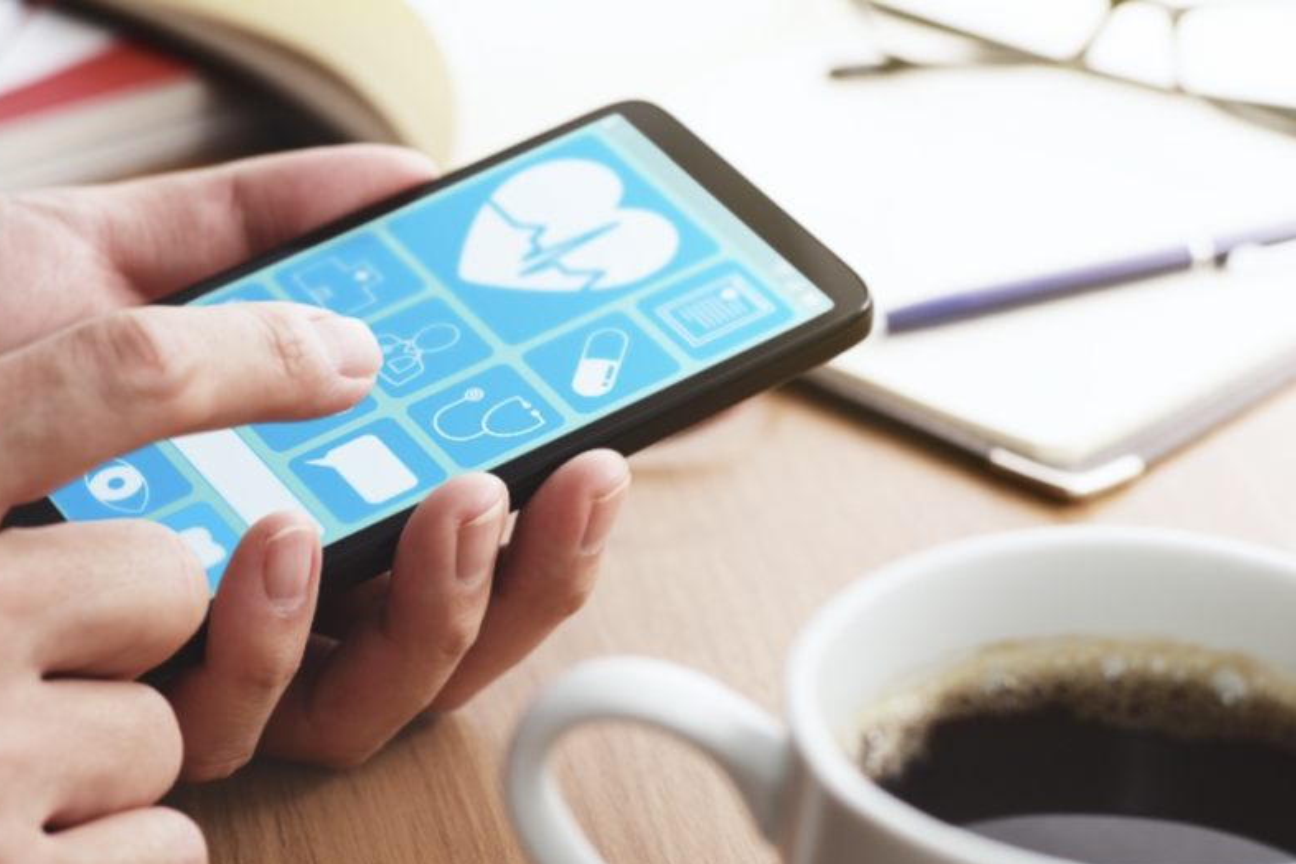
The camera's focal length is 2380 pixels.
> For this image, determine the depth of the black smartphone at pixel (505, 340). Report lengths in centimeters. Reply in plain English.
From the viewpoint of this photo, the black smartphone at pixel (505, 340) is 35.8 centimeters away.
> For this image, determine the depth of pixel (592, 376). Report lengths in centimeters. Reply in plain English.
From the viewpoint of this photo, pixel (592, 376) is 34.9 centimeters away.
> For this image, determine the depth of pixel (843, 215). Report lengths in centimeters. Reply in plain English.
From the viewpoint of this photo, pixel (843, 215) is 43.9 centimeters away.
> For this image, determine the depth of pixel (116, 812). Report lengths in centimeters. Reply in plain English.
From the viewpoint of this photo, pixel (116, 812) is 29.7 centimeters away.
> For this image, determine the depth of pixel (1069, 114). Report lengths in centimeters. Reply in plain English.
From the viewpoint of this photo, pixel (1069, 114) is 47.2 centimeters away.
